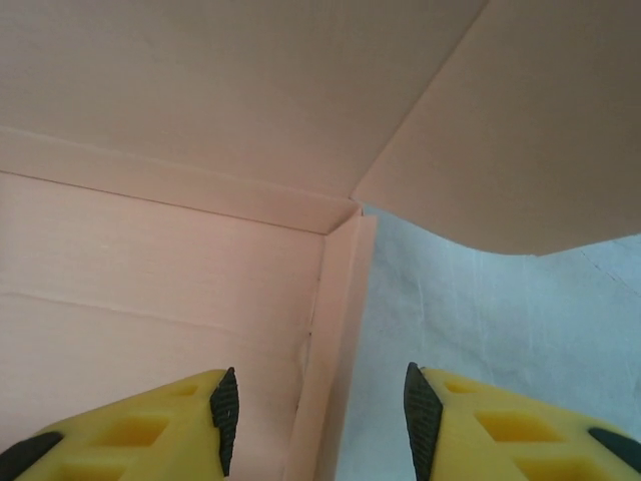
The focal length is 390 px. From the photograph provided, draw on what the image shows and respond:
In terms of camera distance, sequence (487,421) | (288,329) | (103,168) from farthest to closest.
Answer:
1. (288,329)
2. (103,168)
3. (487,421)

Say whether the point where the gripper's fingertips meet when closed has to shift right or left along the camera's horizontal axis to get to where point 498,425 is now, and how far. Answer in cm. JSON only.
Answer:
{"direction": "right", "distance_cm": 3.1}

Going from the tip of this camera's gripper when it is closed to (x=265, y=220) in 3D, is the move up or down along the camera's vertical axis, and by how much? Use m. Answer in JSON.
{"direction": "up", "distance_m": 0.043}

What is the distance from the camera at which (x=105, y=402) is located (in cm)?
13.3

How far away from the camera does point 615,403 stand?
0.503 feet

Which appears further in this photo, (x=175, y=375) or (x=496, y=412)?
(x=175, y=375)

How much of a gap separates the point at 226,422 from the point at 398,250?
8.9cm

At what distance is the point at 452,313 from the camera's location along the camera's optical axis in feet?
0.494

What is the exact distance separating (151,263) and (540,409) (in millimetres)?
124

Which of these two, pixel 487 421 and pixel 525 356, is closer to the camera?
pixel 487 421

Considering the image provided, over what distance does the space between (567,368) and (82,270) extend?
186 millimetres

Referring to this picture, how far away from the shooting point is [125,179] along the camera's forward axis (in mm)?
126

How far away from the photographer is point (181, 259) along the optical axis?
14.2 cm

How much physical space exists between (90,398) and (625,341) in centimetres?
20.3

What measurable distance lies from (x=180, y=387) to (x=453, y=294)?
108 mm

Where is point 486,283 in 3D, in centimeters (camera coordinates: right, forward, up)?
(6.7, 15.4, -1.6)

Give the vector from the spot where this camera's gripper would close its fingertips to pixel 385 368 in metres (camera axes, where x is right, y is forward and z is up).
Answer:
(0.024, 0.052, -0.012)

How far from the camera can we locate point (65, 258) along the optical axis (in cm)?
13.7

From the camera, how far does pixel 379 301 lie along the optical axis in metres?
0.148

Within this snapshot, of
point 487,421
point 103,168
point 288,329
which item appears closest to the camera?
point 487,421

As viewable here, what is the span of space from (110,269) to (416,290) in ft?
0.367

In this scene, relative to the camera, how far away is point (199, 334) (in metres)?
0.139

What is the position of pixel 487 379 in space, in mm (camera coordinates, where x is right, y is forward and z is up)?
(65, 149, -52)

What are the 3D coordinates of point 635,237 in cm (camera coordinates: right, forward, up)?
(13.5, 16.4, 0.2)

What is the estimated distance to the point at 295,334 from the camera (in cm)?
14.3

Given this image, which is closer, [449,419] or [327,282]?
[449,419]

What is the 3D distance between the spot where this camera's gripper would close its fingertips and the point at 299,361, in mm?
50
